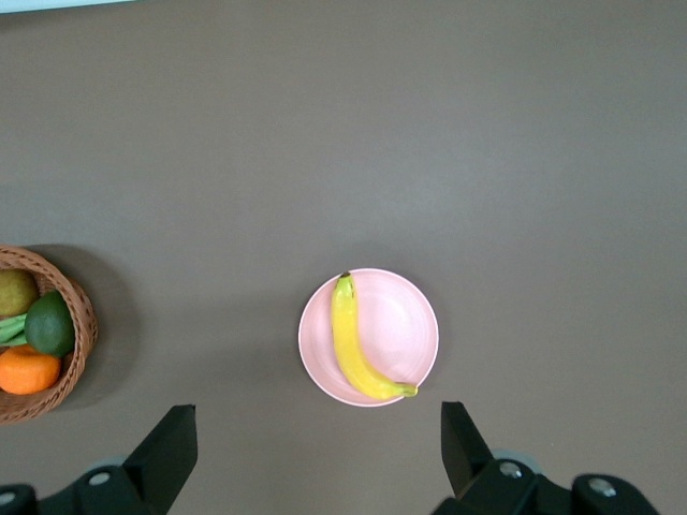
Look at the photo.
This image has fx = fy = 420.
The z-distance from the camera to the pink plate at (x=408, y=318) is 0.602 metres.
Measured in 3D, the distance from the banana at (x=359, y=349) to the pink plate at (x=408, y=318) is 0.086 metres.
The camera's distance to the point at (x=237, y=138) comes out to 0.599 metres.
